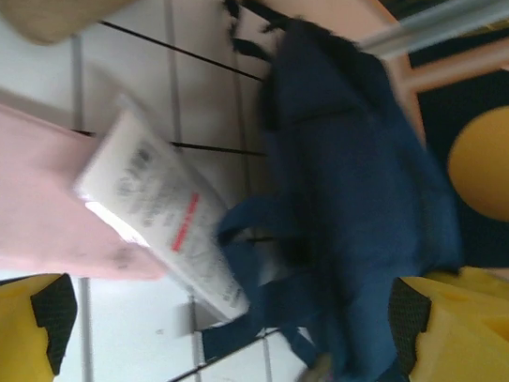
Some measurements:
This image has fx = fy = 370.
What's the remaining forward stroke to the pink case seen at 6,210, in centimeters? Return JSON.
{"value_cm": 10.2}
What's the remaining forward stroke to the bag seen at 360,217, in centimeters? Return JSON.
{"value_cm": 9.1}
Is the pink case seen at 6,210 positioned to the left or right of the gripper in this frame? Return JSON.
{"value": "left"}
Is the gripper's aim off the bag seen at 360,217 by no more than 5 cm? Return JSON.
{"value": false}
